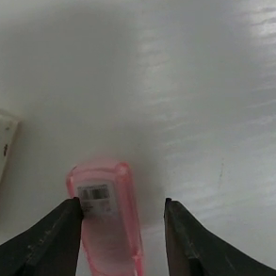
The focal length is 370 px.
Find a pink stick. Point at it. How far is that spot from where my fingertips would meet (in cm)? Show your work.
Where the fingertips would meet: at (121, 208), depth ≈ 14.9 cm
Pink stick: at (108, 256), depth ≈ 15.4 cm
Forward = object depth − fingertip depth = 15.4 − 14.9 = 0.5 cm
Right of the fingertips ≈ -0.6 cm
Down from the fingertips ≈ 2.1 cm
Straight-line distance = √(forward² + right² + down²) = √(0.5² + (-0.6)² + 2.1²) = 2.2 cm
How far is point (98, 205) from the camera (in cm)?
14.8
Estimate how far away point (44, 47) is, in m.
0.14
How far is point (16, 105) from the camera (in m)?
0.15
